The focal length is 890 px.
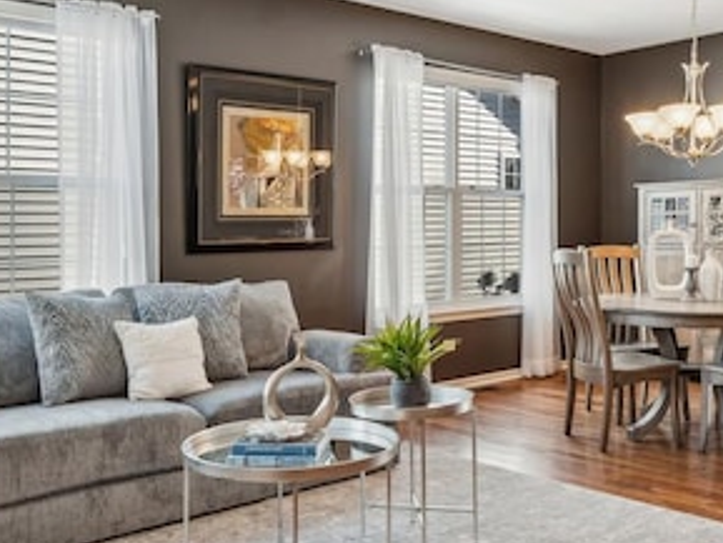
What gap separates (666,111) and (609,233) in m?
2.97

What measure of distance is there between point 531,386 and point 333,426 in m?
3.49

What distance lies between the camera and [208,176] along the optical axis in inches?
197

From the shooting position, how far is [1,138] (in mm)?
4298

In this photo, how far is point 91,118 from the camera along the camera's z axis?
175 inches

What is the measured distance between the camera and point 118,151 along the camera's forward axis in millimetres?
4527

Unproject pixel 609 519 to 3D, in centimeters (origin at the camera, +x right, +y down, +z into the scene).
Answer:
(98, 98, 355)

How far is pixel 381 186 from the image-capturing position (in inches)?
227

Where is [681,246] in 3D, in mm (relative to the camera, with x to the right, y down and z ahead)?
(2335, -186, 6492)

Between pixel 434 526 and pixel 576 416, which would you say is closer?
pixel 434 526

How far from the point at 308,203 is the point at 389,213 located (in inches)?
22.9

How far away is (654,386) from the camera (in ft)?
20.6

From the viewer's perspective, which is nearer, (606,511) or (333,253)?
(606,511)

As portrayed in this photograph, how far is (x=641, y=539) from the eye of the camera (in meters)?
3.34

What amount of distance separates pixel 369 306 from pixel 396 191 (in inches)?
30.3

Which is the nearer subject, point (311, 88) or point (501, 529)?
point (501, 529)

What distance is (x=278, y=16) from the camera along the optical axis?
5366 mm

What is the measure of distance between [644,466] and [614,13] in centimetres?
328

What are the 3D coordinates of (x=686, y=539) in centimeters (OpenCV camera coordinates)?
(121, 99, 333)

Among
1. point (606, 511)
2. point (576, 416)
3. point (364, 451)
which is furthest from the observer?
point (576, 416)

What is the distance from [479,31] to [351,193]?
5.78 ft

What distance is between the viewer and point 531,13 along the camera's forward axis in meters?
6.10

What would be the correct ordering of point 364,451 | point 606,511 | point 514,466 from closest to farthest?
point 364,451, point 606,511, point 514,466
